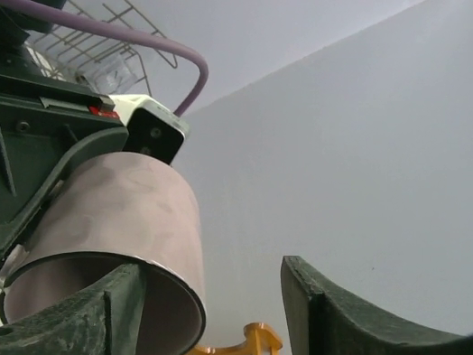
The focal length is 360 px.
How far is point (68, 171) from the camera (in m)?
0.187
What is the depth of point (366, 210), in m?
0.682
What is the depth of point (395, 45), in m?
0.805
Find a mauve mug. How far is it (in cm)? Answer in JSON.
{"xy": [125, 208], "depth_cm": 15.5}
